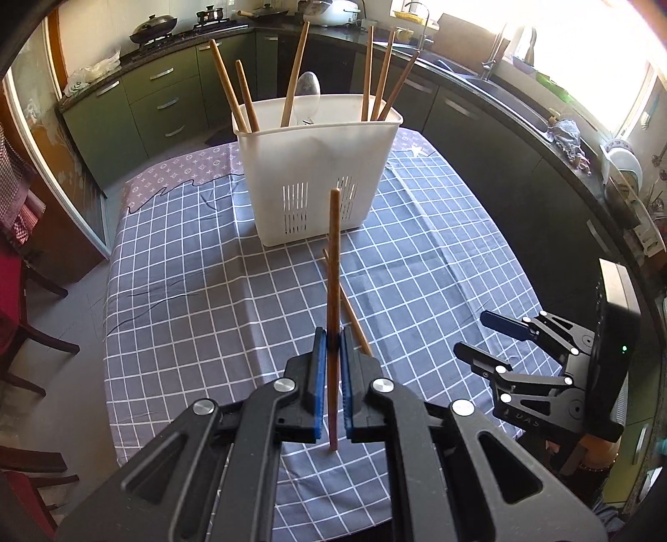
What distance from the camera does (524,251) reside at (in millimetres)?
724

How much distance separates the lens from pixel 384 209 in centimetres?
35.1

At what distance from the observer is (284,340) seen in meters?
0.25

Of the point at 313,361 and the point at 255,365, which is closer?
the point at 313,361

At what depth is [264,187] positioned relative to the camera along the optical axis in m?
0.21

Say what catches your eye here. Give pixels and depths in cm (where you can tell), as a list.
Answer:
- patterned cloth strip (175, 175): 35.2 cm
- basket (317, 167): 21.2 cm
- wooden chopstick (334, 267)

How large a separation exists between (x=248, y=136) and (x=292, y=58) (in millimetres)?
1360

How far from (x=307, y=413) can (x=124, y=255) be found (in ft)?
1.16

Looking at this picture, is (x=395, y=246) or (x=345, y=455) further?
(x=395, y=246)

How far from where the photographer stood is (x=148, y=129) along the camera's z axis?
3.627ft

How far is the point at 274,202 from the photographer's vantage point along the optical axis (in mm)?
234

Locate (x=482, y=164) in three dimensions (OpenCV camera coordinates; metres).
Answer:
(0.502, -0.361, 0.693)

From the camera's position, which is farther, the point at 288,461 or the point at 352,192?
the point at 352,192

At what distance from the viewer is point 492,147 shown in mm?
625

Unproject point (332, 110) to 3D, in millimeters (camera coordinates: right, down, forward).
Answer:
(1, -161, 217)

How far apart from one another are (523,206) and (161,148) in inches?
78.19

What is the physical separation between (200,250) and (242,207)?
82 millimetres

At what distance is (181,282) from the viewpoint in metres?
0.27
